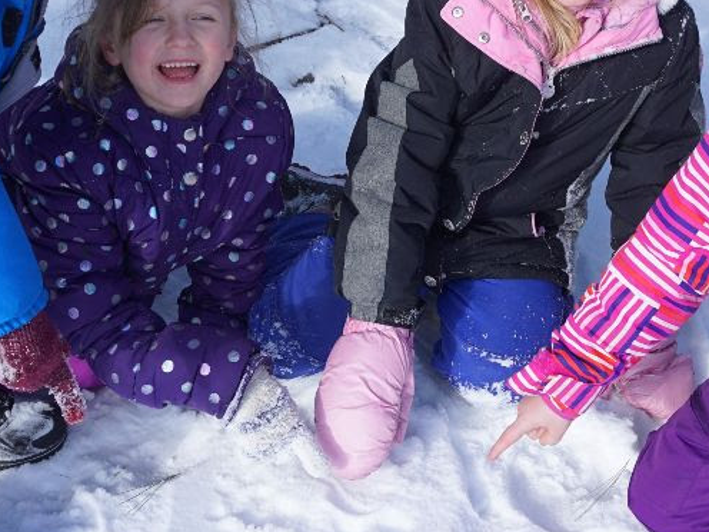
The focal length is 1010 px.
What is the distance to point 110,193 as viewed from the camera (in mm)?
2090

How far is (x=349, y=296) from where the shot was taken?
2159mm

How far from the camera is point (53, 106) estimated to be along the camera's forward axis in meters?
2.08

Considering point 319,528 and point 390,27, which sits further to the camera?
point 390,27

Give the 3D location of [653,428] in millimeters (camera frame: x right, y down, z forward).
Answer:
(652, 349, 2242)

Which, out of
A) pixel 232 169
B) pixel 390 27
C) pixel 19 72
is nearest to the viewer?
pixel 19 72

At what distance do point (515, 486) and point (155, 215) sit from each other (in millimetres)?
934

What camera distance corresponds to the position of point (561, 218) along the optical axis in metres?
2.39

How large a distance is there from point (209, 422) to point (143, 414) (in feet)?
0.50

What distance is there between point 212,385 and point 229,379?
37mm

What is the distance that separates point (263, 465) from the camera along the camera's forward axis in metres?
2.13

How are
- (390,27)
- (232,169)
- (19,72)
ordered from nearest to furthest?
(19,72)
(232,169)
(390,27)

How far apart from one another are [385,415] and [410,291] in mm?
271

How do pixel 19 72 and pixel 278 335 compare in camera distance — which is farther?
pixel 278 335

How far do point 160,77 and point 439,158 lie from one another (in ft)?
1.97

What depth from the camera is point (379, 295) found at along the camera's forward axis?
2.14 m

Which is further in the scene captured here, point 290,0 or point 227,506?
point 290,0

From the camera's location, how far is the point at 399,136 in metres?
2.09

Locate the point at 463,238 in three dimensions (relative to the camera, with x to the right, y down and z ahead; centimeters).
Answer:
(26, -7, 238)

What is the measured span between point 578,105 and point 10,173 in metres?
1.19

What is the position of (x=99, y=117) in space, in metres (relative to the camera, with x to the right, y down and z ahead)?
(-0.53, -0.31, 2.05)

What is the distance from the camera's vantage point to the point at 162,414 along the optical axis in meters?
2.23

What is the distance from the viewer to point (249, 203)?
2.26m
